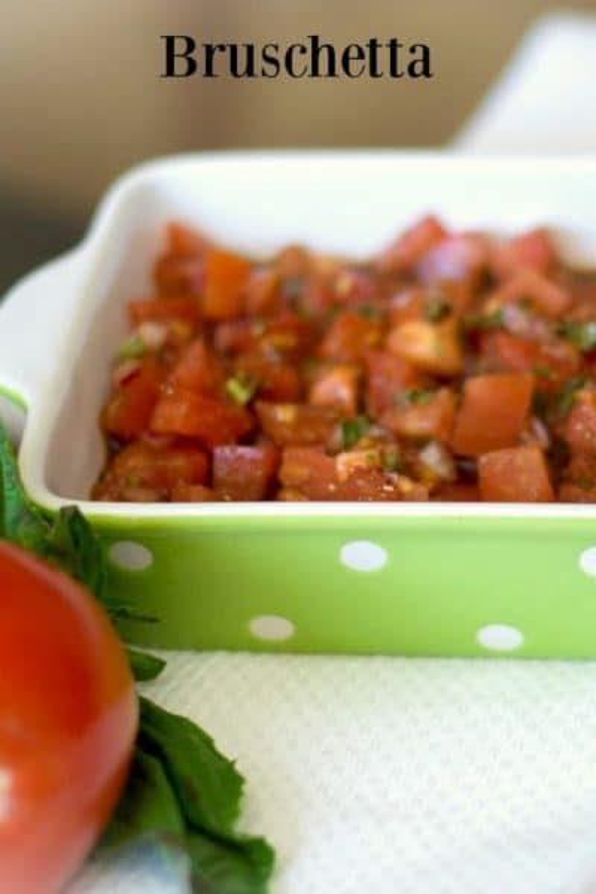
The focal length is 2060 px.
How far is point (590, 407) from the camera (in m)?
0.450
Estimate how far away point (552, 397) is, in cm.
47.1
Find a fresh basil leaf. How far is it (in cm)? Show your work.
Location: (192, 766)
Edges: (142, 698), (233, 823)
Span in pixels = √((233 - 142)² + (823 - 698)²) = 155 px
Actual span ≈ 2.9 cm
Depth = focal length · actual span / span in pixels = 2060 · 2.9 / 155 = 38.5 cm
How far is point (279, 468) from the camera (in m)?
0.443
